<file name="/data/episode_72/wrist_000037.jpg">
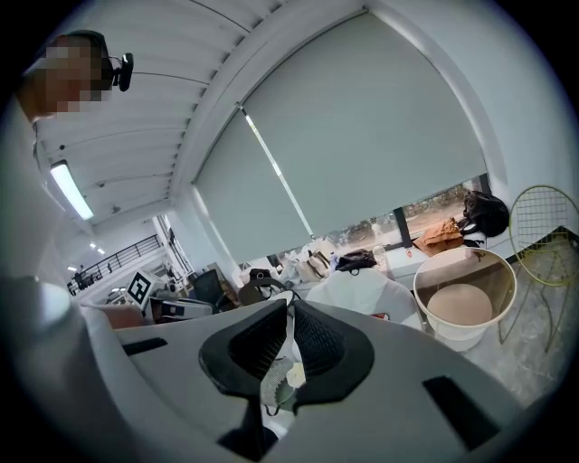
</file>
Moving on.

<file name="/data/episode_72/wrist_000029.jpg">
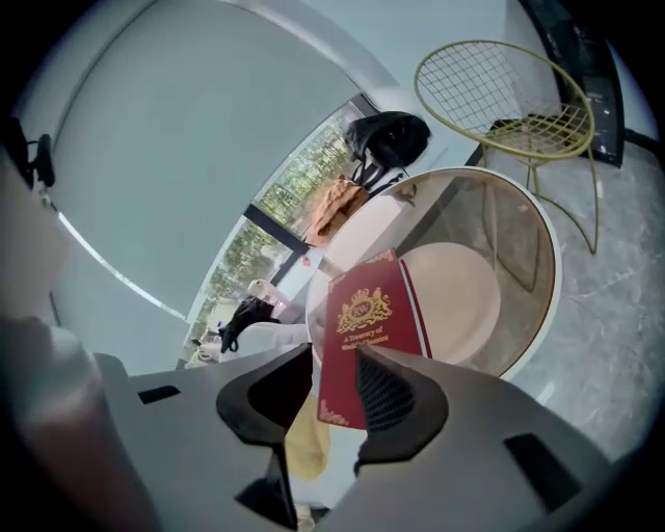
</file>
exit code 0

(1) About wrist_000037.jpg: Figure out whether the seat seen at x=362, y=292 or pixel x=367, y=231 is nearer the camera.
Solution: seat seen at x=362, y=292
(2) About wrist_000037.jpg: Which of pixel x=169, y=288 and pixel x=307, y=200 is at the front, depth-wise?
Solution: pixel x=169, y=288
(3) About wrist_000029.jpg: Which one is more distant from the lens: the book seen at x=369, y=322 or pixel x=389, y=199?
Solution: pixel x=389, y=199
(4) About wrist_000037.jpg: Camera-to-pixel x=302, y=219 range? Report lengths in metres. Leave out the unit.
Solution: 1.39
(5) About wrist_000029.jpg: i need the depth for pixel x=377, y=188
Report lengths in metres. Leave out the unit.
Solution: 0.66
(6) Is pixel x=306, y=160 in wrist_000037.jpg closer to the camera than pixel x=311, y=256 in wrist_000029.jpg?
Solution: Nope.
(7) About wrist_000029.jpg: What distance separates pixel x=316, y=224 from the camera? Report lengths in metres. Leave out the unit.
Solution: 0.74
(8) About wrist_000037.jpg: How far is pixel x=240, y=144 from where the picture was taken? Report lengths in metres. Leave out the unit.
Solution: 1.39
